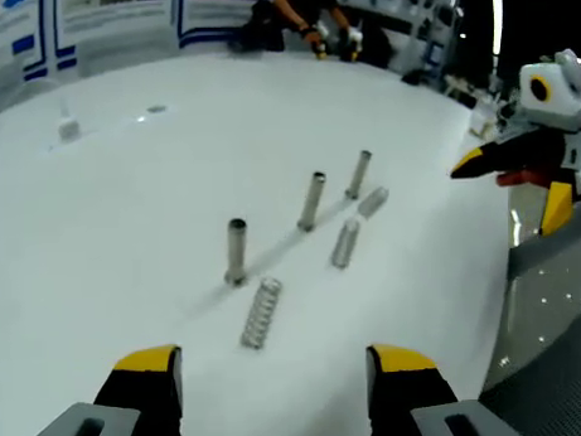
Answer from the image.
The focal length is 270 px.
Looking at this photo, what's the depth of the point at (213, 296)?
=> 18 cm.
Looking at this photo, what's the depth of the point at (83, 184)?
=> 24 cm.
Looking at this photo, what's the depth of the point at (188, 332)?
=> 16 cm.
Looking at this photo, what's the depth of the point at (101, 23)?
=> 115 cm.
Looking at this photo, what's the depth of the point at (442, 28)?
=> 222 cm.
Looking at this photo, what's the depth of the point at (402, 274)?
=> 23 cm.
